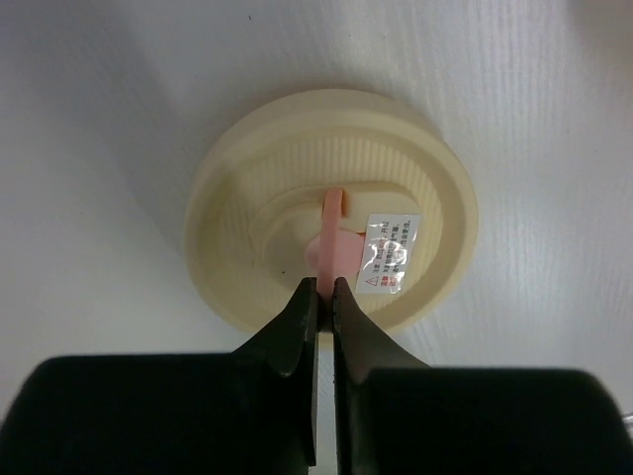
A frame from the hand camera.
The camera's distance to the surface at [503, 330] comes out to 21.9 cm.
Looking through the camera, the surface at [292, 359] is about 7.4 cm away.
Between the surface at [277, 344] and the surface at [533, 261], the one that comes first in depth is the surface at [277, 344].
